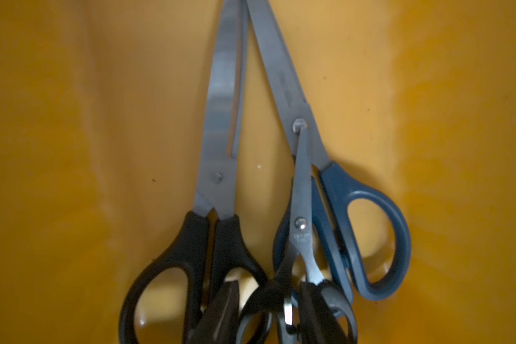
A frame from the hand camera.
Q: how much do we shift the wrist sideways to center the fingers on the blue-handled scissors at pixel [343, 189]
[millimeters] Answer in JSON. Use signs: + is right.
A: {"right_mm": 37}
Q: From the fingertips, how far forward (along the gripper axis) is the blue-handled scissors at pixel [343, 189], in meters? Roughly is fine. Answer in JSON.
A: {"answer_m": 0.03}
